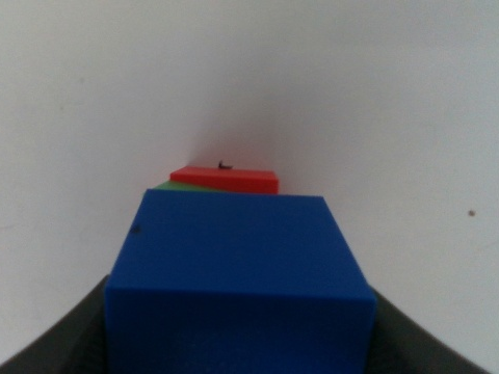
How far from the camera would you say the blue cube is? Report lengths in cm.
Around 9.3cm.
What's the vertical misalignment between the gripper heading and the blue cube, seen in the wrist cam? Report lengths in cm.
Up: 1.9cm.
